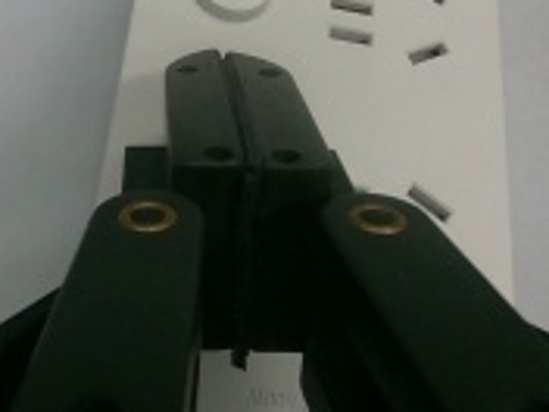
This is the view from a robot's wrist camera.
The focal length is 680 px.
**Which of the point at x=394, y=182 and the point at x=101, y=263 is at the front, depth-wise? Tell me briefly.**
The point at x=101, y=263 sits closer.

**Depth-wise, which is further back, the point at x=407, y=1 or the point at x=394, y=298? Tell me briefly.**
The point at x=407, y=1 is deeper.

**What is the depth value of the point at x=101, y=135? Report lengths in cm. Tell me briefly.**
Close to 13.6 centimeters.

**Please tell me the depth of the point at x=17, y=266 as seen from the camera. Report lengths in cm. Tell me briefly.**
Roughly 12.4 centimeters.

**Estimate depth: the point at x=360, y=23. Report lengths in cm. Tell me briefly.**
Estimated at 12.4 centimeters.

